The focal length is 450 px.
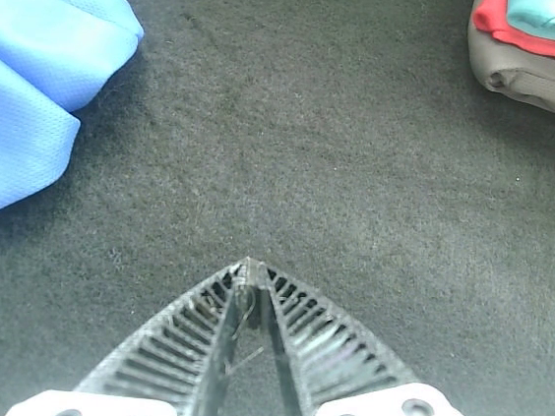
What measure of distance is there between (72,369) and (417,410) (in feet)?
0.417

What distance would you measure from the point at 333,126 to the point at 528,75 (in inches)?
3.56

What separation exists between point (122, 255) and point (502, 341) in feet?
0.499

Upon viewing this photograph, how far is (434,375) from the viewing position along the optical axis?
170mm

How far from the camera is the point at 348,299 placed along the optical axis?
0.585 feet

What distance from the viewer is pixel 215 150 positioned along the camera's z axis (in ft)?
0.652

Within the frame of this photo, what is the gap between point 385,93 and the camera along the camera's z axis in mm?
222

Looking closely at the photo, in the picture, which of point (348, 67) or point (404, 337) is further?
point (348, 67)

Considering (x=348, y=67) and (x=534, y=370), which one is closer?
(x=534, y=370)

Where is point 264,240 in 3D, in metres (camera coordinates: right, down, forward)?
(-0.005, 0.013, 0.184)

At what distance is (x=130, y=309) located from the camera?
16.8 centimetres

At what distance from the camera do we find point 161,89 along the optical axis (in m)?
0.209

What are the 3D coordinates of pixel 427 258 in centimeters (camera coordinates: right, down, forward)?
(6.3, 2.1, 18.9)

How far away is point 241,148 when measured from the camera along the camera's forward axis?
20.1 cm

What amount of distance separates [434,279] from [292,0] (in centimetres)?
16.3

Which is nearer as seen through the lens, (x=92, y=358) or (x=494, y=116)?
(x=92, y=358)

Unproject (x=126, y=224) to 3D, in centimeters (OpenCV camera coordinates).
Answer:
(-6.1, 0.7, 18.1)

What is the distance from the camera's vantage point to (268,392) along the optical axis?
161mm

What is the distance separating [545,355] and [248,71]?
17.7cm

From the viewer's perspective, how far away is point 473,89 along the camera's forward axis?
0.229 meters

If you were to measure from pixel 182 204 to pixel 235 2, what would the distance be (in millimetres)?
121
